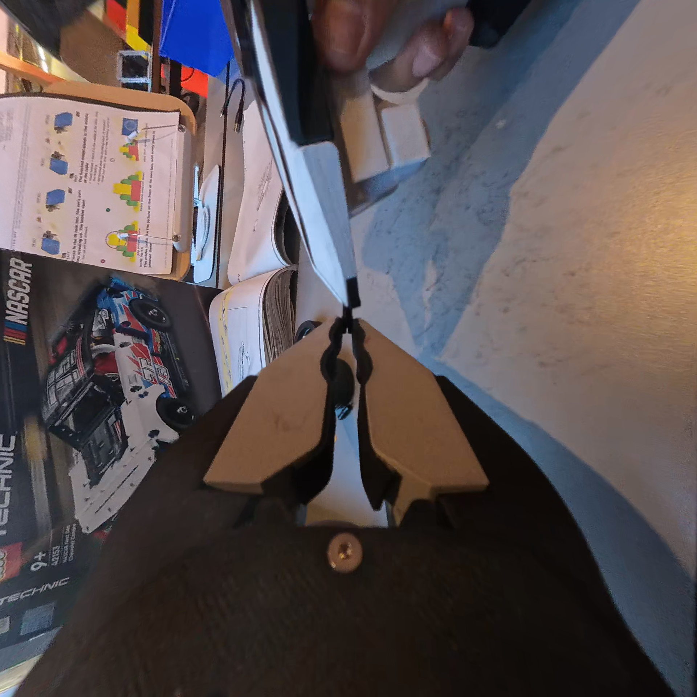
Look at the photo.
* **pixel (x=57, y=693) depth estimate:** 0.04 m
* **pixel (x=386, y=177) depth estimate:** 0.12 m
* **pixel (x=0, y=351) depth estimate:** 0.32 m
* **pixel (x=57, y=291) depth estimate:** 0.35 m
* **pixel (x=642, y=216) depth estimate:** 0.11 m
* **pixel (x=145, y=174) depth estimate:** 0.49 m
